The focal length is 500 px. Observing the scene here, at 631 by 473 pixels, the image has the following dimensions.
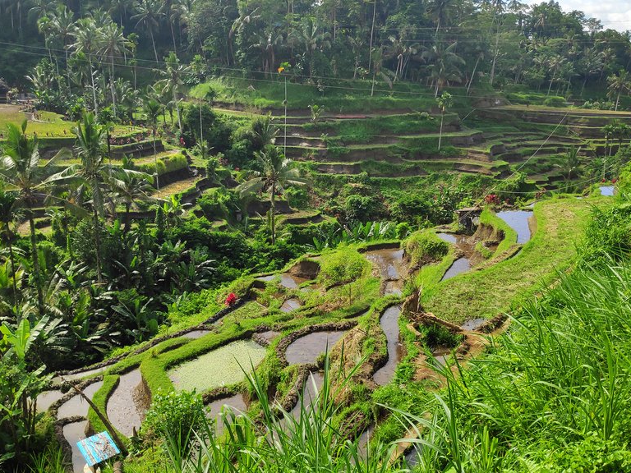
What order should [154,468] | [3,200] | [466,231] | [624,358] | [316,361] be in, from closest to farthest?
1. [624,358]
2. [154,468]
3. [316,361]
4. [3,200]
5. [466,231]

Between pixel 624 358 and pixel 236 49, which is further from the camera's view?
pixel 236 49

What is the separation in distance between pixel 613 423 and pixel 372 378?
821 cm

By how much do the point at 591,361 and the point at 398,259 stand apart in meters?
20.2

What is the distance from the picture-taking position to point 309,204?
1526 inches

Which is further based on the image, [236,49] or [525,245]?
[236,49]

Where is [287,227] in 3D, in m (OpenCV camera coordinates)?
(-1.71, -0.54, 31.61)

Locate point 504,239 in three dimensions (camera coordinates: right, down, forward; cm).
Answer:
(798, 12, 2116)

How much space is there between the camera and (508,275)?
15165 mm

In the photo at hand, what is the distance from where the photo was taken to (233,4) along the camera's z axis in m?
61.8

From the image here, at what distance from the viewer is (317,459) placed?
3.57m

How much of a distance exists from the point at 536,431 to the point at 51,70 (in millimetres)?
56716

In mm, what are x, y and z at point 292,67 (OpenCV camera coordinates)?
(-2556, -18625, 55731)

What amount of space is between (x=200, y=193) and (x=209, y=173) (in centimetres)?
297

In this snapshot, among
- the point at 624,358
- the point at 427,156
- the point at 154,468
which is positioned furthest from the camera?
the point at 427,156

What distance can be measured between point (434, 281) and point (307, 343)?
17.4 feet

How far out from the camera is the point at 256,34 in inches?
2109

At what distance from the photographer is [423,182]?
41.3 meters

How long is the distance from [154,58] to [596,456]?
71.0m

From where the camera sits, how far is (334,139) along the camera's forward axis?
1773 inches

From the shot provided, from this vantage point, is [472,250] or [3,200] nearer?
[3,200]

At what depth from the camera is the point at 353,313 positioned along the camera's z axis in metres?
16.8

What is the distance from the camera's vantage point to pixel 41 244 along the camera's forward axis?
2406 centimetres
